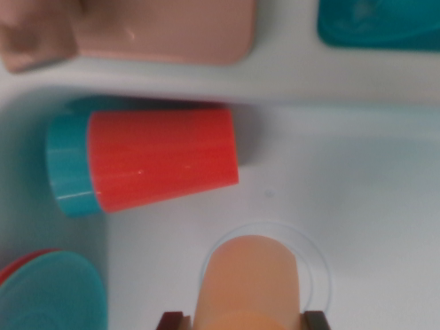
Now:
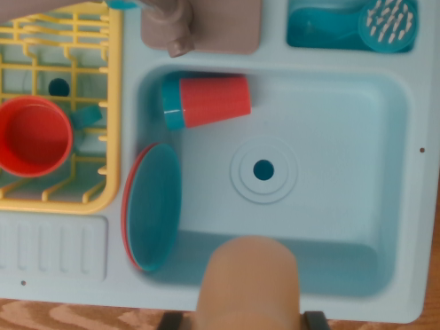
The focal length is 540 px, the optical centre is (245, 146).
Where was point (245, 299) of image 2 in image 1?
out of view
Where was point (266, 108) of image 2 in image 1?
[271, 166]
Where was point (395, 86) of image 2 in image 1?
out of view
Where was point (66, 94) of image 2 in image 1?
out of view
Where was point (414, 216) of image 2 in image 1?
out of view
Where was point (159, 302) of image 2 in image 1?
out of view
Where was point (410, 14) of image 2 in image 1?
out of view
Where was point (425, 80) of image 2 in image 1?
out of view
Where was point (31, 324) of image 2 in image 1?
out of view
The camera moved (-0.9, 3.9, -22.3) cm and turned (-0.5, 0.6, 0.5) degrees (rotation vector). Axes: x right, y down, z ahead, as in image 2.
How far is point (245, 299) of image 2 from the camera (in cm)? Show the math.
In image 1: out of view, so can't triangulate
Depth by eye ≈ 13.1 cm
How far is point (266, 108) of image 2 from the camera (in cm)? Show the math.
In image 1: (271, 166)
Lens distortion: small
With the camera's turn undone = (271, 166) rotated by (0.5, -0.6, -0.5) degrees = (265, 161)
Disparity in y = 161 - 108 = 53 px
Pixels from centre = 161 - 146 = 15 px
Depth = (focal length × move down - pixels from centre × move ahead) / disparity = (540 × 3.9 - 15 × (-22.3)) / 53 = (2106 - (-334.5)) / 53 = 2440.5 / 53 = 46.0 cm
